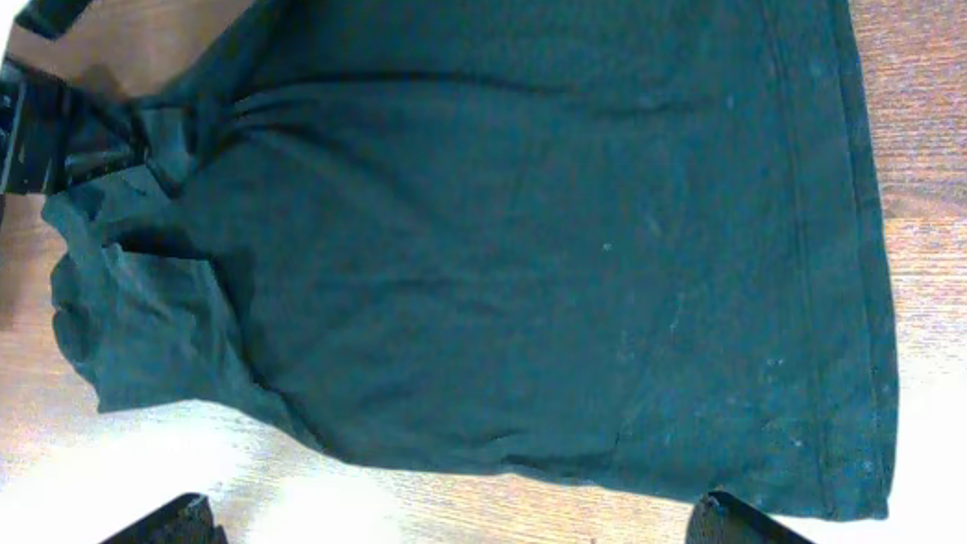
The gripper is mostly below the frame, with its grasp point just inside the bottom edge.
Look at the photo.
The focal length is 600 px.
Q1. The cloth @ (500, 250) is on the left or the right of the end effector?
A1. Looks like right.

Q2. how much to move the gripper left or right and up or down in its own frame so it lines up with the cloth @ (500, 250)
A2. The gripper should go 26 mm right and 42 mm down.

